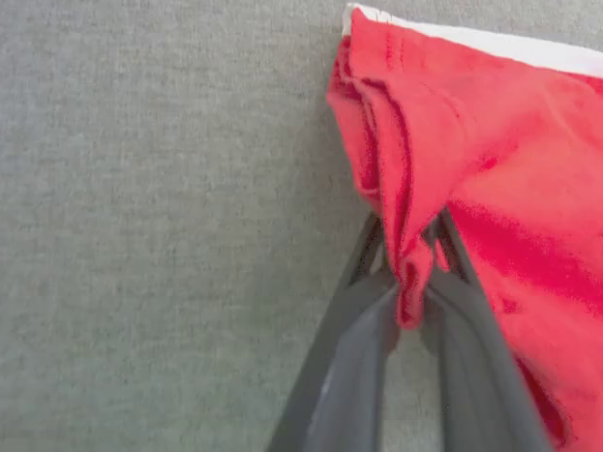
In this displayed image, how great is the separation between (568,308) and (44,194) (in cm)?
17.5

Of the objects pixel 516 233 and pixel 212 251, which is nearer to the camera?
pixel 516 233

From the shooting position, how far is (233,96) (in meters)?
0.176

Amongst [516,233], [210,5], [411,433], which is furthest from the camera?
[210,5]

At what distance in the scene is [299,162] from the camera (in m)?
0.174

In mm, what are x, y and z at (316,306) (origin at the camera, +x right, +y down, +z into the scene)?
(6, 27, 165)

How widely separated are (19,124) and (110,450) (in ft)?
0.335

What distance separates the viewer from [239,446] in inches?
6.08

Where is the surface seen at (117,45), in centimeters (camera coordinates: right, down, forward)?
(-6.4, -6.4, 17.4)

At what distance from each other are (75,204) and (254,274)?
5.8cm

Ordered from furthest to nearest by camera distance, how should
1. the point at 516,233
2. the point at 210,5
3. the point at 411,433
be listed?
the point at 210,5 → the point at 411,433 → the point at 516,233

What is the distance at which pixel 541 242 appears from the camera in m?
0.144

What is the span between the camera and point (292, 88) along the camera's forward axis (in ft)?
0.593

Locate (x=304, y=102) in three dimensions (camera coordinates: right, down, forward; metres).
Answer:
(0.001, -0.048, 0.180)

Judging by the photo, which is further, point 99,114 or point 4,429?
point 99,114

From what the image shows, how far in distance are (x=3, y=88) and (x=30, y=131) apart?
1.7 cm

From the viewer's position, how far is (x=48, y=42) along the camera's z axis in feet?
0.558

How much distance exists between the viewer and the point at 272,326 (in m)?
0.162

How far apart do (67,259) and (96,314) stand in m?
0.018

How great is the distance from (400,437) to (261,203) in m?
0.092

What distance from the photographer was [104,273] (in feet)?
0.517

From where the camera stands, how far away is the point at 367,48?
0.168m
